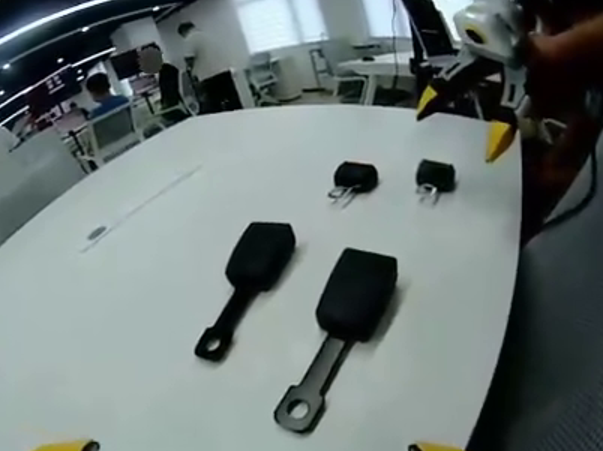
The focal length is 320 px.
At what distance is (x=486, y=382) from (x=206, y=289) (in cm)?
26.4

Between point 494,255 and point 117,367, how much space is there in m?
0.379

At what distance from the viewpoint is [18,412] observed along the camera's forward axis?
0.188 m

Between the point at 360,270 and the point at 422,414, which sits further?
the point at 360,270

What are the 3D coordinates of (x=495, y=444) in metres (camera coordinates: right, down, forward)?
(0.135, 0.127, 0.142)

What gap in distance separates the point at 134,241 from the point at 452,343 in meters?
0.413

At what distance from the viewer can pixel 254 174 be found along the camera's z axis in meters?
0.510

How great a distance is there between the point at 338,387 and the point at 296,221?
0.213 metres

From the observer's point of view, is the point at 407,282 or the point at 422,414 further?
the point at 407,282

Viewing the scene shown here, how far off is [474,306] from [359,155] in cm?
32.9

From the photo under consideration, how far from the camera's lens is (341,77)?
227.9cm

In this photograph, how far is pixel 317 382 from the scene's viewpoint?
0.198 metres

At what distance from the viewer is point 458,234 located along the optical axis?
0.313 metres

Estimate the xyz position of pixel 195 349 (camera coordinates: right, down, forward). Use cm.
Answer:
(-8.6, 10.1, 23.5)

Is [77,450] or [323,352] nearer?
[77,450]

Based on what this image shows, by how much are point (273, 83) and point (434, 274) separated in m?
4.393

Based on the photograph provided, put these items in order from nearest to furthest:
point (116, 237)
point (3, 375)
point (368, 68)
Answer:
point (3, 375) < point (116, 237) < point (368, 68)

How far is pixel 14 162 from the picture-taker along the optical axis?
2.636 feet

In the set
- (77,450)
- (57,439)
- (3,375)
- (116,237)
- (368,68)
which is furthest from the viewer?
(368,68)

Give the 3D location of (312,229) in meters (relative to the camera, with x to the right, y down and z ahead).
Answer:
(0.013, 0.005, 0.354)

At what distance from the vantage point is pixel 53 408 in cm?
19.6

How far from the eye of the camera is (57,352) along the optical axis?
25.5cm

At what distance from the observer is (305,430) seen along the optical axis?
174 mm
